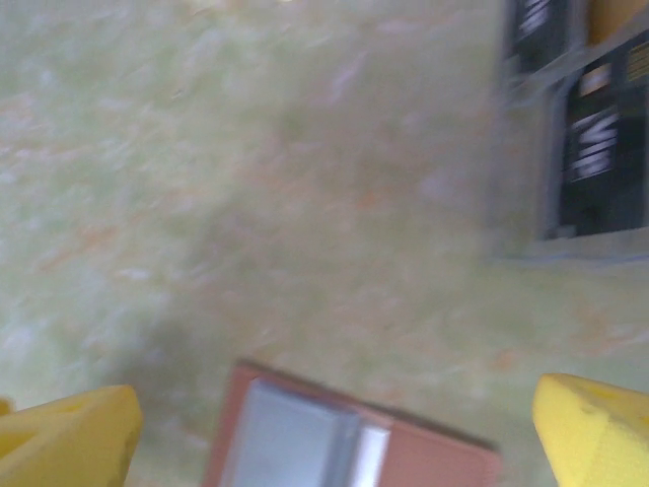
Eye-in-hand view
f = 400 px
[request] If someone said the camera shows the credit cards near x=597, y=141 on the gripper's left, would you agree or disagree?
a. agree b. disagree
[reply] b. disagree
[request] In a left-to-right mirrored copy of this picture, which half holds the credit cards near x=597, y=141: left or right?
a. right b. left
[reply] b. left
